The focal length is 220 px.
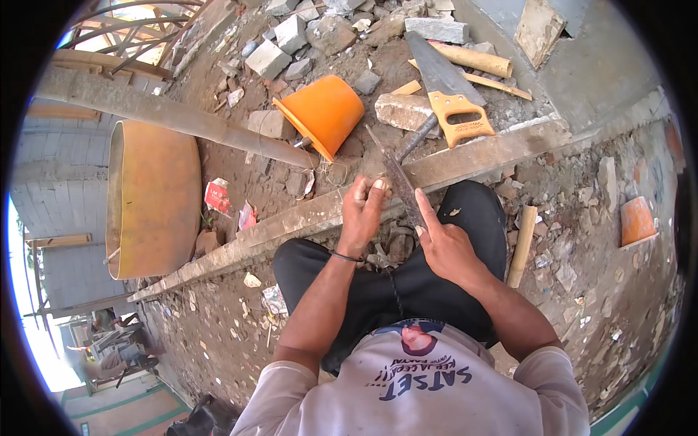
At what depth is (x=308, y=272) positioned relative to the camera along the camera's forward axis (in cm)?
47.7

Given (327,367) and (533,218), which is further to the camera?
(533,218)

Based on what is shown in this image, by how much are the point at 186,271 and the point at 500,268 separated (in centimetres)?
119.2

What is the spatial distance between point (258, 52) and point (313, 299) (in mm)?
1016

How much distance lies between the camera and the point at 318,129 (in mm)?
497

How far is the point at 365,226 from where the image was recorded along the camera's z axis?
373 mm

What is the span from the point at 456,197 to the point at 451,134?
134 millimetres

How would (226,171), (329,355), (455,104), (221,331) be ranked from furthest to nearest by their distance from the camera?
1. (221,331)
2. (226,171)
3. (329,355)
4. (455,104)

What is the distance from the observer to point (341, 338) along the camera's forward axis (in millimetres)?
471

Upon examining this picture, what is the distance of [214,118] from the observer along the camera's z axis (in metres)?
0.39

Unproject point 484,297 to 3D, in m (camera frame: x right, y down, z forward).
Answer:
(0.210, 0.116, 0.295)

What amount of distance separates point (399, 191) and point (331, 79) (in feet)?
1.18

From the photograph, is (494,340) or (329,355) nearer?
(494,340)

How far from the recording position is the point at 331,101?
481mm

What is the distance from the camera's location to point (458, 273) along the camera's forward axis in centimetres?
31.2

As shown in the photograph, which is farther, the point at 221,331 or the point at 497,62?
the point at 221,331

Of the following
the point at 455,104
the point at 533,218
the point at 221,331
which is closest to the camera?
the point at 455,104

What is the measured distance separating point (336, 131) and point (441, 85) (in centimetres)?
29.2

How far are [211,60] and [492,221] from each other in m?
1.72

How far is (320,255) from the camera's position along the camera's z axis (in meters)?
0.50

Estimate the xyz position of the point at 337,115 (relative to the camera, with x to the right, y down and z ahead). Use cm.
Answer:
(-3.5, -26.3, 49.5)

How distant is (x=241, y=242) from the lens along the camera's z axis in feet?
1.97

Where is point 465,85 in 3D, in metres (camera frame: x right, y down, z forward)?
(0.267, -0.328, 0.400)
